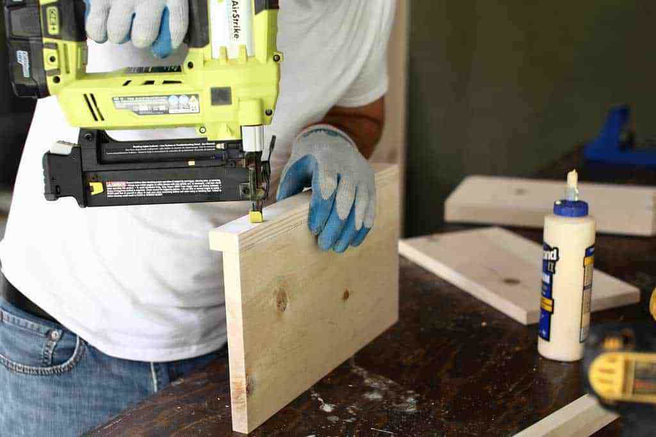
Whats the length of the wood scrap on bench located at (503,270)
35.2 cm
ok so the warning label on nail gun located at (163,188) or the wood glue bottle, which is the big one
The wood glue bottle
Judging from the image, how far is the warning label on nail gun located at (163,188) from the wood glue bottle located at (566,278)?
46.2 cm
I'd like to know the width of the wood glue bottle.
5.5 cm
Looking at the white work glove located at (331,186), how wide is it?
10.8 cm
